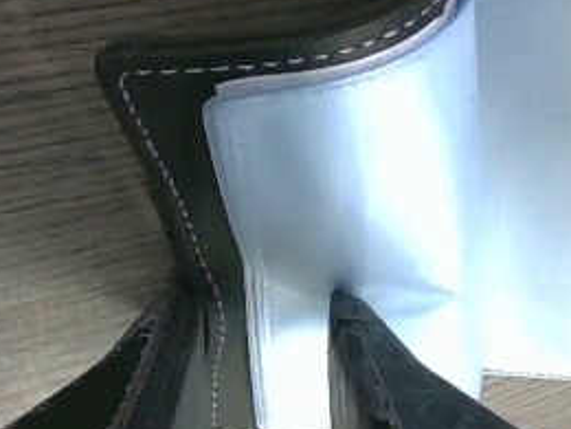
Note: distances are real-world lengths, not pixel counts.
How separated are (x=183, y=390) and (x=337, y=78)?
46 mm

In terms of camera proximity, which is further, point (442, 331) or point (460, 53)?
point (442, 331)

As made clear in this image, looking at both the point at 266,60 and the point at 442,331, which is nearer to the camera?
the point at 266,60

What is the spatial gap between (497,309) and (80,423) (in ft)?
0.336

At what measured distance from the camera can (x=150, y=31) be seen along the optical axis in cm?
11.9

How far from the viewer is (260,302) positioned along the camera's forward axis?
0.147 m

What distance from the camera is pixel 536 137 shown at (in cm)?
14.1

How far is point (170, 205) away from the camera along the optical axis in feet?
0.437

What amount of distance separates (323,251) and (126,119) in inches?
1.50

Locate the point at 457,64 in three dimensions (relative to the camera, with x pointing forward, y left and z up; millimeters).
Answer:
(127, -25, 22)

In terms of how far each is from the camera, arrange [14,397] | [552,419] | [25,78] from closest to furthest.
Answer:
[25,78]
[14,397]
[552,419]

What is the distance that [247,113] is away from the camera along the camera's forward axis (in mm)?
120

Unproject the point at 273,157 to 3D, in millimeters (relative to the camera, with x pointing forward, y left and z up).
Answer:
(126, 2, 8)

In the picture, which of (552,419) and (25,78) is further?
(552,419)

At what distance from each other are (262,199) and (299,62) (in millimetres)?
24

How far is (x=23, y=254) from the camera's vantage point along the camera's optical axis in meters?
0.132

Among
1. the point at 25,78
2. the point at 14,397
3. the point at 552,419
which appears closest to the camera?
the point at 25,78

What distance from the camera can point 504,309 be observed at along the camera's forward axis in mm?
168

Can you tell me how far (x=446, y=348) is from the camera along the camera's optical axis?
0.522 feet

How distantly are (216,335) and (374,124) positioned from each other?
0.051 meters

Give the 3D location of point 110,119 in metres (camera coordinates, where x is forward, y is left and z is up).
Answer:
(0.125, 0.025, 0.014)

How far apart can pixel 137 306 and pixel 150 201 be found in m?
0.022

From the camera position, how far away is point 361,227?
0.135 m
